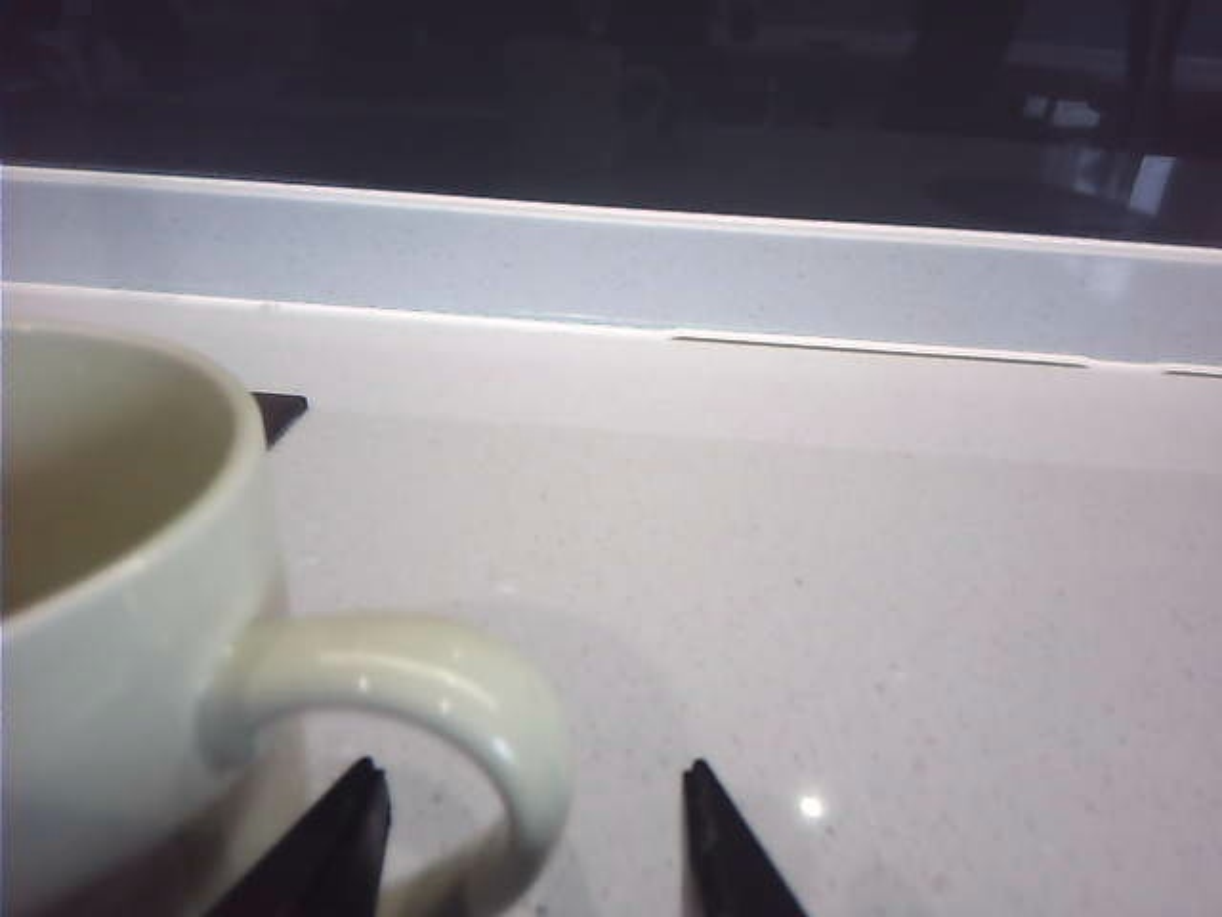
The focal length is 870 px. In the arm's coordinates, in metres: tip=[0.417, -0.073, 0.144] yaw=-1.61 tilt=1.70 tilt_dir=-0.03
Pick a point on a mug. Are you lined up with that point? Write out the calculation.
Mug: at (155, 654)
Where the gripper would land if lowered vertically: (540, 793)
Gap right in the picture ≈ -0.036 m
Gap up in the picture ≈ -0.005 m (measured parallel to the ground, though from here the point appears above the landing spot)
Picture right, in the arm's axes = (cos(yaw), sin(yaw)) = (cos(-1.61), sin(-1.61)) = (-0.039, -0.999)
Picture up, in the arm's axes = (-sin(yaw), cos(yaw)) = (0.999, -0.039)
Move = gap right * picture right + gap up * picture up = -0.036 * (-0.039, -0.999) + (-0.005) * (0.999, -0.039) = (-0.004, 0.036) m
Goal = tip + move = (0.417, -0.073) + (-0.004, 0.036) = (0.413, -0.037) m
Length of the move = sqrt((-0.004)^2 + 0.036^2) = 0.036 m
Lined up (within 0.02 m)? 0.036 >= 0.02, so no
